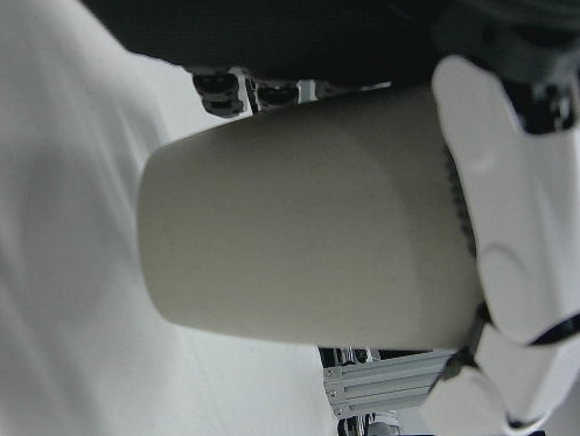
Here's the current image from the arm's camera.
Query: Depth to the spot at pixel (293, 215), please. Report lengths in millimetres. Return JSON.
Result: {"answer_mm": 112}
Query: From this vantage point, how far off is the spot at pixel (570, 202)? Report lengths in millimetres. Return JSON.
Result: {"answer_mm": 74}
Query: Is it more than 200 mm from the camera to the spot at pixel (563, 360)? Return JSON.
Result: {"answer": false}
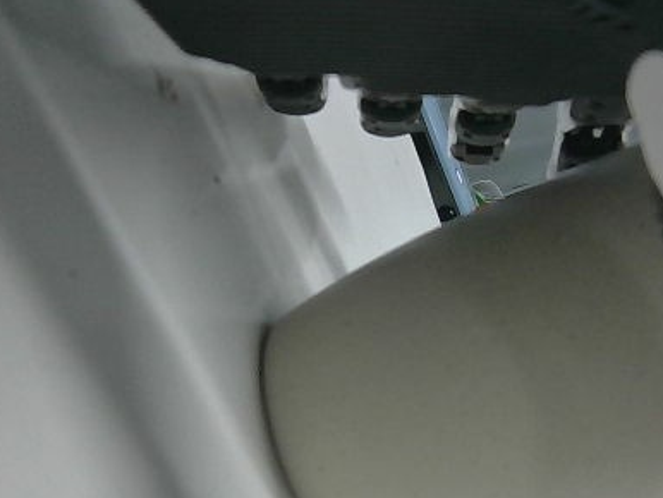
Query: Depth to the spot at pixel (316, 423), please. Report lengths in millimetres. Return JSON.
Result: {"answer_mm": 157}
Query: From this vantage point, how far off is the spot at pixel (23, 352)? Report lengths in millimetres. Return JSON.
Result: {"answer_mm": 101}
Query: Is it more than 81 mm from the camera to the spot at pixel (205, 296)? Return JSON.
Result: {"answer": true}
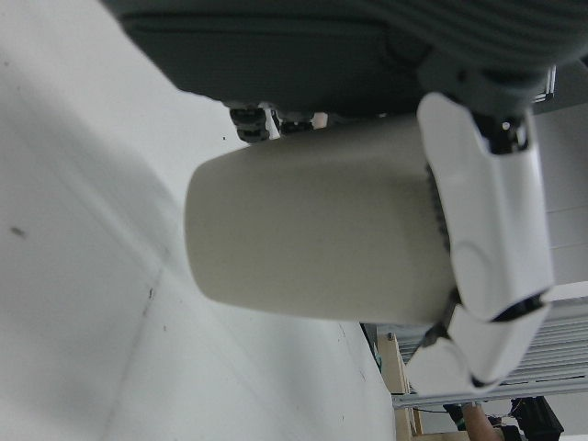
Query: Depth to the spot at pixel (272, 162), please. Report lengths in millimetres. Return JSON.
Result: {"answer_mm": 124}
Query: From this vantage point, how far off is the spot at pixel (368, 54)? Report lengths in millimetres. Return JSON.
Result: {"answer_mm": 76}
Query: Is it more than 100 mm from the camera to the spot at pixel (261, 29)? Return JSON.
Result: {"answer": false}
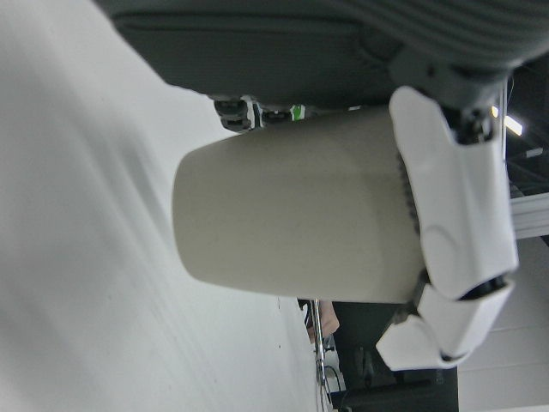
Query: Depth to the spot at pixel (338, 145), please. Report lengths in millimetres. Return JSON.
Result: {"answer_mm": 110}
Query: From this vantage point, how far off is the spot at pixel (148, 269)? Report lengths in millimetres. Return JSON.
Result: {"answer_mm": 265}
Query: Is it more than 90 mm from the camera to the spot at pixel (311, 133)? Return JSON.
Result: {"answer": true}
